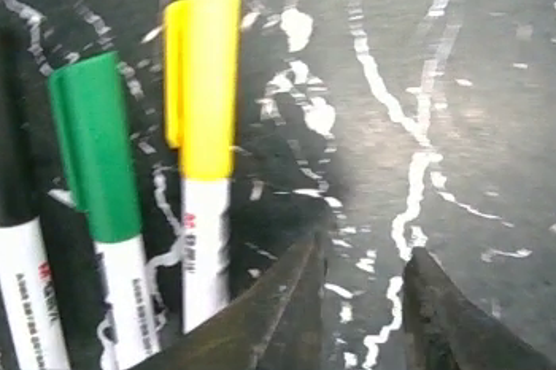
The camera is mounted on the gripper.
How wide must the gripper open to fit around the green cap? Answer: Best guess: 14mm.
What's the z-distance of the yellow-capped pen from the camera? Answer: Depth: 140mm.
What's the physical length of the green cap? Answer: Somewhere around 40mm.
